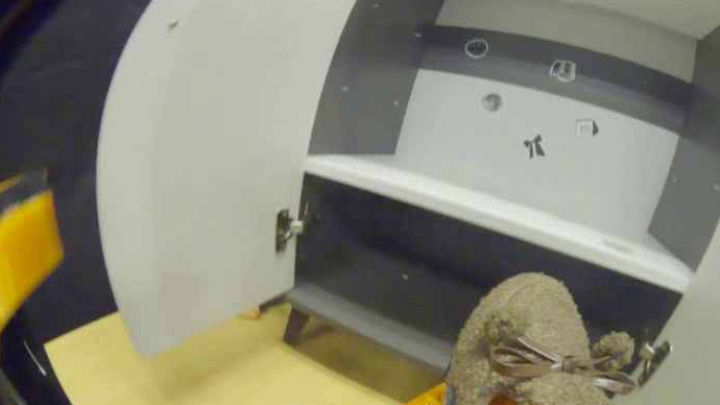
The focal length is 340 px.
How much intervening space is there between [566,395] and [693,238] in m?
0.305

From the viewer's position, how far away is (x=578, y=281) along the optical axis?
45.3 cm

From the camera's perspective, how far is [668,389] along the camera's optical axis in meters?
0.133

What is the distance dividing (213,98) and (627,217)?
607 millimetres

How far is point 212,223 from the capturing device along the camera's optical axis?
1.075 ft

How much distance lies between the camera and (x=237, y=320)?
1.749ft

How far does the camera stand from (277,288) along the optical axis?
43.3 cm

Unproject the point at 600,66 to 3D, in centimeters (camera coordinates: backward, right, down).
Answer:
(-41.6, 37.3, -28.8)

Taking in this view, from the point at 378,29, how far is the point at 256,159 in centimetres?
28.3

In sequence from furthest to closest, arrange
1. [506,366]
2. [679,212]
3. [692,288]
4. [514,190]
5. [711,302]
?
[514,190] > [679,212] > [692,288] > [711,302] > [506,366]

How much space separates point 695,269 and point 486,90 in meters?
0.466

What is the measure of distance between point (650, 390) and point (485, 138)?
50.2cm

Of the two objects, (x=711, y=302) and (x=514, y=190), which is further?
(x=514, y=190)

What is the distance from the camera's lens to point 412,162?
2.068 ft

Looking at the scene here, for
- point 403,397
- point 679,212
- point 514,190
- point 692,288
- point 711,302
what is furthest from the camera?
point 514,190

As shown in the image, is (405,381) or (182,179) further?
(405,381)

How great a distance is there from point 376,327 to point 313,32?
407 millimetres

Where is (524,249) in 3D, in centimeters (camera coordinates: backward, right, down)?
(-50.6, 27.4, 8.7)

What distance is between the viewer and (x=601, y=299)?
426 millimetres

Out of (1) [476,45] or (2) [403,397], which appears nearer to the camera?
(2) [403,397]

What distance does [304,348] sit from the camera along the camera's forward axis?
48.3cm

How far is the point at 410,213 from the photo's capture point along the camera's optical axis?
2.020 feet

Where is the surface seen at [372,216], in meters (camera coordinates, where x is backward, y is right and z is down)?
(-0.626, 0.022, 0.030)
